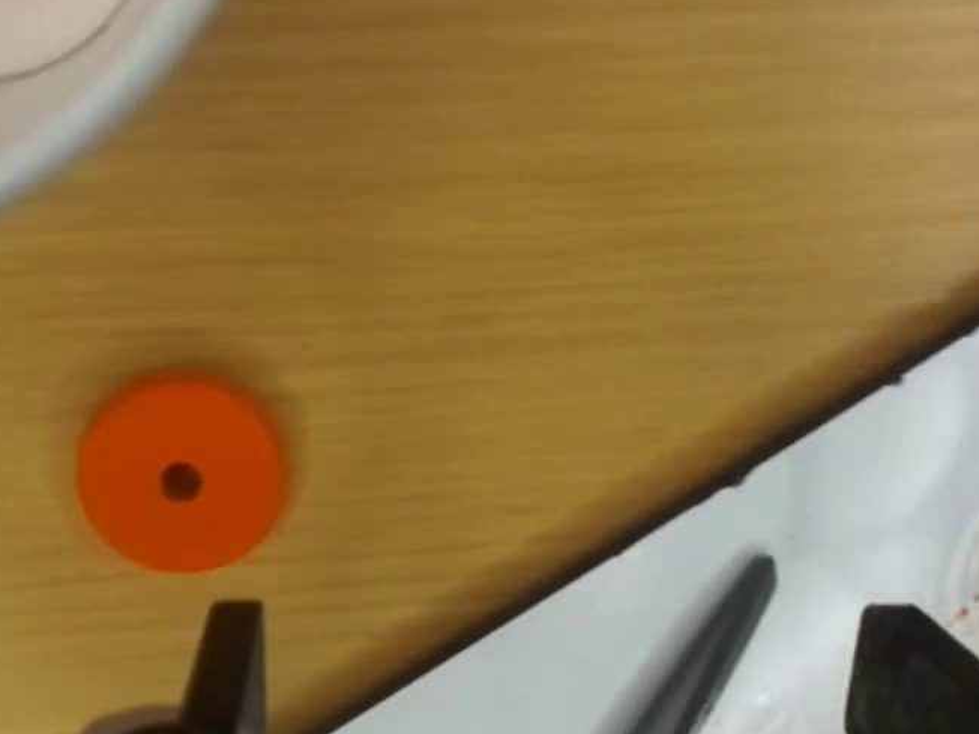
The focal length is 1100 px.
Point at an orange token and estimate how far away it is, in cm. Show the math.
Position in the image: (179, 458)
Opposite edges: (77, 472), (286, 472)
Size in pixels = 286 − 77 = 209 px
Physical size ≈ 3.5 cm
Depth = focal length × physical size ÷ size in pixels = 1100 × 3.5 ÷ 209 = 18.4 cm
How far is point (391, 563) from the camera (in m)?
0.211
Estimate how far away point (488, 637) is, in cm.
21.2
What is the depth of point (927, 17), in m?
0.190
